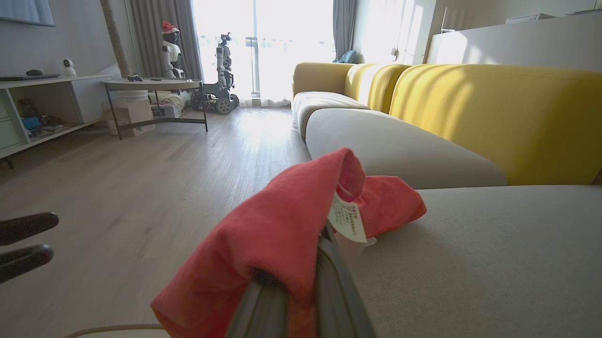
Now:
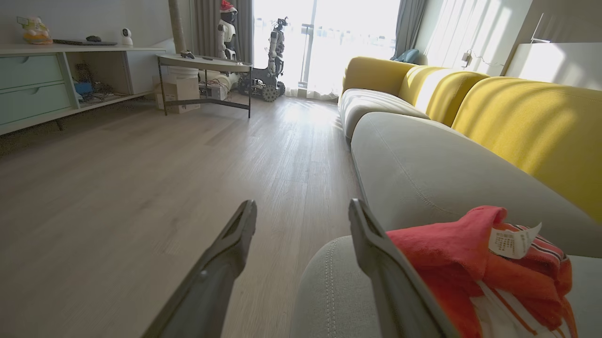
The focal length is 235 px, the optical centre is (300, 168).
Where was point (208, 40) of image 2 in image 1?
[154, 61]
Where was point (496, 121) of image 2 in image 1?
[417, 102]
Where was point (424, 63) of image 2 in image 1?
[362, 61]
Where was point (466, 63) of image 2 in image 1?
[395, 57]
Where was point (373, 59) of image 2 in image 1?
[316, 63]
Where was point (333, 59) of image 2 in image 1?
[282, 67]
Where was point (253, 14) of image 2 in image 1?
[196, 32]
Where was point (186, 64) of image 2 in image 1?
[135, 86]
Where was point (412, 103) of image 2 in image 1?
[355, 98]
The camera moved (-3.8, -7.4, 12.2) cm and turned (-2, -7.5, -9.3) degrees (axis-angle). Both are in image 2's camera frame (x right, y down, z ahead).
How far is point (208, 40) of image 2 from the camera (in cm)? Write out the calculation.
Same point in image 1: (154, 61)
Lens distortion: small
Corrected for the turn = (154, 61) rotated by (2, 7.5, 9.3) degrees = (210, 39)
Shift in x = 210 − 208 = 2 px, too small to triangulate
Depth by eye ≈ 320.1 cm
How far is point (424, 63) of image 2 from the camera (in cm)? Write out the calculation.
Same point in image 1: (362, 61)
Lens distortion: small
Corrected for the turn = (362, 61) rotated by (2, 7.5, 9.3) degrees = (416, 60)
Shift in x = 416 − 424 = -8 px, too small to triangulate
Depth by eye ≈ 279.3 cm
